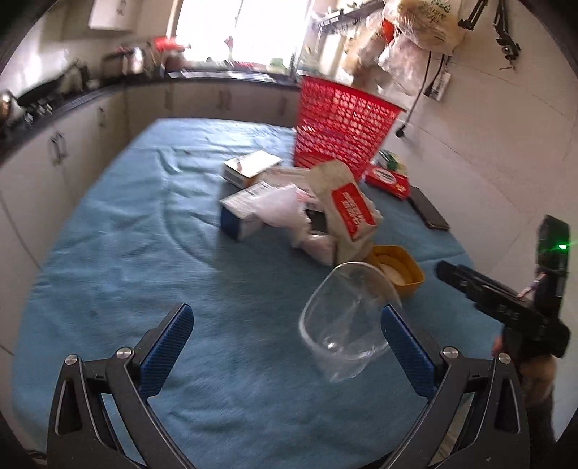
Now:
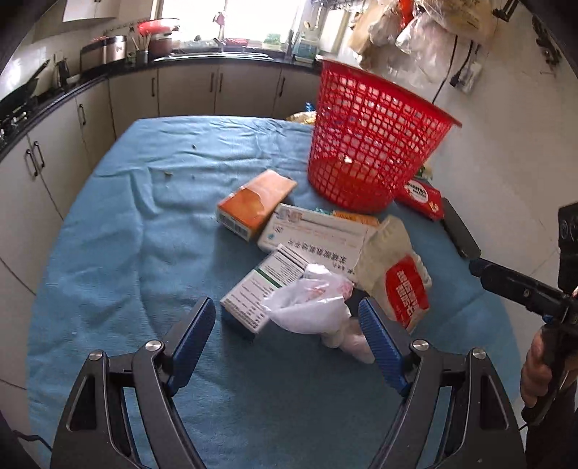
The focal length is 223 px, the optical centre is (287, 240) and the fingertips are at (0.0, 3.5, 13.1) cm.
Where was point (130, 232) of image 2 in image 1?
[158, 180]
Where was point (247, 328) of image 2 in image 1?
[238, 217]
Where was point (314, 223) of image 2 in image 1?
[289, 174]
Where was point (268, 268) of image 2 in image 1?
[254, 190]
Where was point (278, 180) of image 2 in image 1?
[268, 156]
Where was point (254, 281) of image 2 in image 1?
[244, 195]
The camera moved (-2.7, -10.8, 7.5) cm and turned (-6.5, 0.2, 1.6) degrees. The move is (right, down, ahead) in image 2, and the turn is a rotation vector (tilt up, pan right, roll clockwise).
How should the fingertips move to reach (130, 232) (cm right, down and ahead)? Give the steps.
Match in image 1: (158, 180)
Lens distortion: too large to triangulate
Estimated depth ≈ 19.9 cm
Right of the camera ≈ -17.2 cm
Down from the camera ≈ -0.9 cm
From the fingertips = (right, down, depth) - fingertips = (-17.2, -0.9, 19.9) - (0.0, 3.5, 13.1) = (-17.2, -4.4, 6.8) cm
Is that point where the fingertips would close? no
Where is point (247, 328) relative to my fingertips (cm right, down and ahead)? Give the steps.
Match in image 1: (238, 217)
Lens distortion: small
Corrected for the turn = (238, 217) rotated by (6.5, -0.2, -1.6) degrees = (235, 192)
Shift in y = 192 - 328 = -136 px
Pixels from centre = 192 - 240 = -48 px
Depth = (focal length · move down - pixels from centre · move ahead) / shift = (223 · (-10.8) - (-48) · 7.5) / (-136) = (-2408.4 - (-360)) / (-136) = -2048.4 / (-136) = 15.1 cm
Right of the camera ≈ -2.9 cm
Down from the camera ≈ 6.3 cm
From the fingertips = (right, down, depth) - fingertips = (-2.9, 6.3, 15.1) - (0.0, 3.5, 13.1) = (-2.9, 2.8, 2.0) cm
Is that point where the fingertips would close? no
